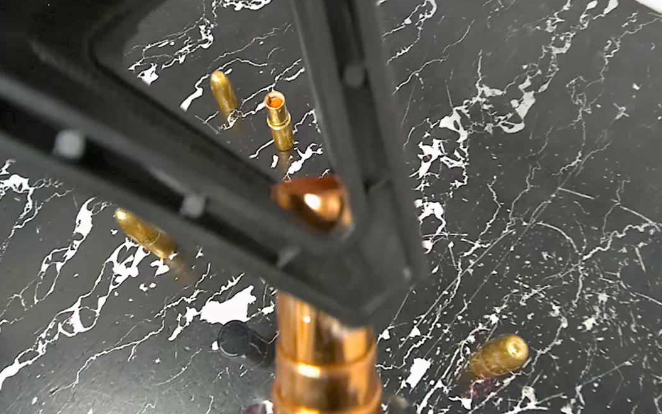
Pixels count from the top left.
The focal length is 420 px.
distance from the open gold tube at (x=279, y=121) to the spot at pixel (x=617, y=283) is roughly 0.284 metres
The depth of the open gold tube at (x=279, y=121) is 0.343 metres.
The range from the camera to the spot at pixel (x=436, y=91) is 0.395 metres.
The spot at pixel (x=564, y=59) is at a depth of 0.402 metres.
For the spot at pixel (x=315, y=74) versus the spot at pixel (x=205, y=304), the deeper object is the spot at pixel (x=205, y=304).
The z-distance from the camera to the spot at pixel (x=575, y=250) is 0.332 metres.
